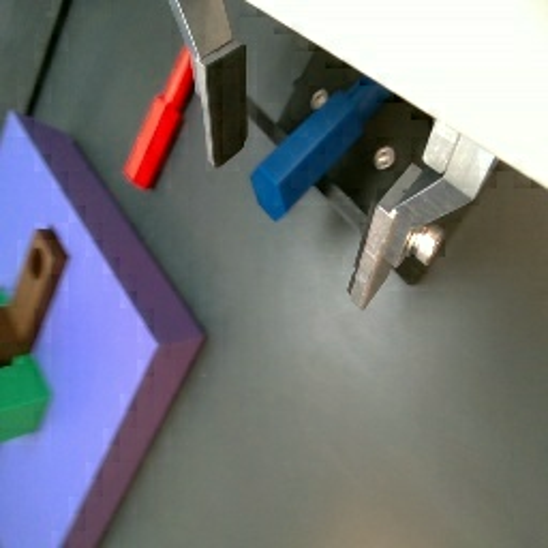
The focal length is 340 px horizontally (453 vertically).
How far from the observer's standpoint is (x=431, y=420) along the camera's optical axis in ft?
0.63

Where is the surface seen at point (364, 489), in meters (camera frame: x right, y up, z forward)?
(0.060, -0.099, 0.207)

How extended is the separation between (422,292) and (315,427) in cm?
9.4

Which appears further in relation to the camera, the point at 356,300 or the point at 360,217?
the point at 360,217

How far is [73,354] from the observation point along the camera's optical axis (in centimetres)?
24.9

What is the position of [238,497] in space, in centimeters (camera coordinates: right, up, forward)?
(-2.1, -12.2, 24.6)

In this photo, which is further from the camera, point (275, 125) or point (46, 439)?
point (46, 439)

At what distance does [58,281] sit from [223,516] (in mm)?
185

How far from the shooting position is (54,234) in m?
0.26

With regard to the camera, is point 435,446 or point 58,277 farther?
point 58,277

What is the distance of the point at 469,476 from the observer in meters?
0.18

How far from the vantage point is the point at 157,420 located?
27.0 cm

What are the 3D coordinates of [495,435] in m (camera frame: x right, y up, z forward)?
(0.122, -0.064, 0.177)

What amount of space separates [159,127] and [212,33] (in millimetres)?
139

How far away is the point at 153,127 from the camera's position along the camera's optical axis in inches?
10.41

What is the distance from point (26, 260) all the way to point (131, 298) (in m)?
0.11

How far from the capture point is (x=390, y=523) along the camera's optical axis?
0.654 ft

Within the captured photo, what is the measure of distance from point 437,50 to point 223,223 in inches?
8.03

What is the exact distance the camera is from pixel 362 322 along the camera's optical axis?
21.0 centimetres

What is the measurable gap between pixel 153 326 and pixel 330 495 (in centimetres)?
14.3

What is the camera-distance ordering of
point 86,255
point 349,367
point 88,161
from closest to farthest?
1. point 349,367
2. point 86,255
3. point 88,161

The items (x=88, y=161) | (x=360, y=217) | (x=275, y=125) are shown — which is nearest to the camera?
(x=360, y=217)

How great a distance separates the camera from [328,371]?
0.22 metres
